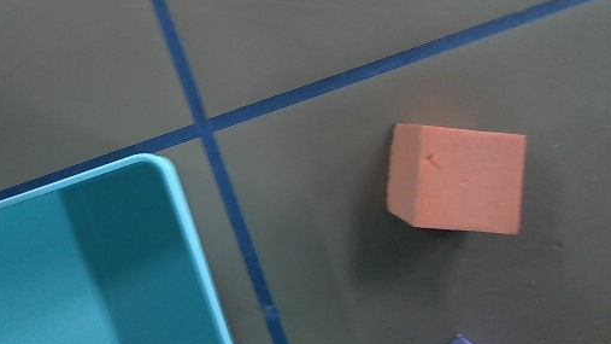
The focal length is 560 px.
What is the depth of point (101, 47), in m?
0.387
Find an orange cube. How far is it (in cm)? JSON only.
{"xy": [453, 178], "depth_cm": 33.4}
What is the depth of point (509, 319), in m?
0.393
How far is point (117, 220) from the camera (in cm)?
38.7
